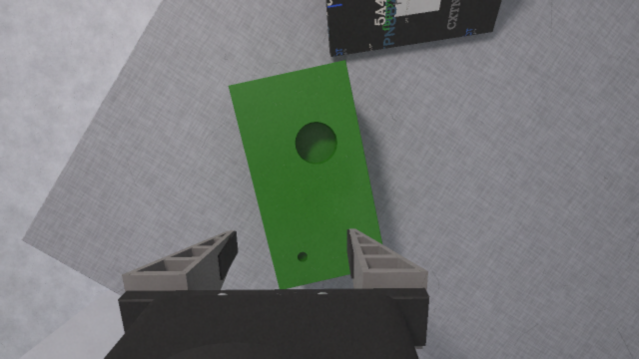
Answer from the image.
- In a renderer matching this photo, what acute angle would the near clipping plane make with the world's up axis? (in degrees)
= 82
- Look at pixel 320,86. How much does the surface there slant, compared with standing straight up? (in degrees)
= 90
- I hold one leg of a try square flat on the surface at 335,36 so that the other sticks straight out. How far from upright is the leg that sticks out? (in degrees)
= 39
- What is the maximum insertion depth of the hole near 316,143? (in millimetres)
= 17
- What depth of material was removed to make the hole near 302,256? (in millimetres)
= 6
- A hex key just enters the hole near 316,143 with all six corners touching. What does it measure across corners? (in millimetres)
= 31
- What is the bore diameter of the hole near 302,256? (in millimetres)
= 8
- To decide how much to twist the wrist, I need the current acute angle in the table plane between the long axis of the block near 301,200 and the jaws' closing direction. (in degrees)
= 79
